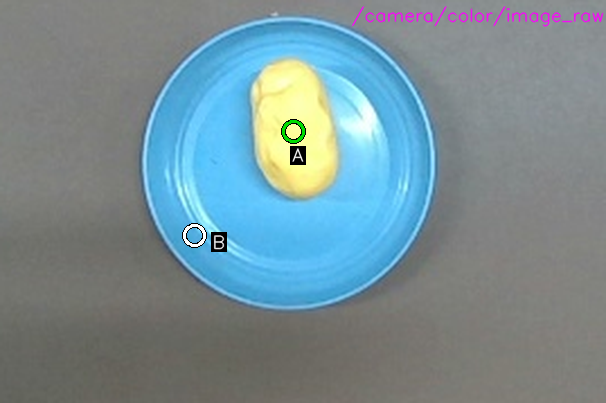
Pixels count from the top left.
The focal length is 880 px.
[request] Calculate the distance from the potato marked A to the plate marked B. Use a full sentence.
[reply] The direct distance between the potato marked A and the plate marked B works out to 10.7 cm.
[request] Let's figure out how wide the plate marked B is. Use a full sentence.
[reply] Measured across, the plate marked B comes to 20.1 cm.
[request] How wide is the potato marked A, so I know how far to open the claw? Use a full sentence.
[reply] The potato marked A is roughly 5.5 cm across.
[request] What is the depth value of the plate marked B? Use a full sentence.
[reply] Seen from the camera, the plate marked B lies at a depth of 60.3 cm.
